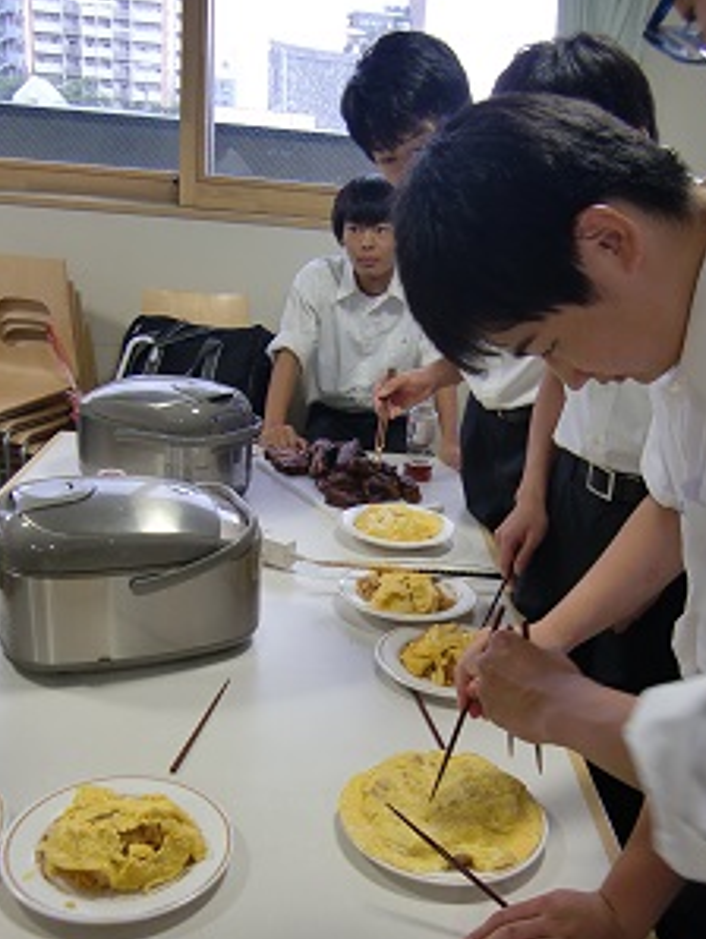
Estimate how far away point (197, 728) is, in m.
1.233
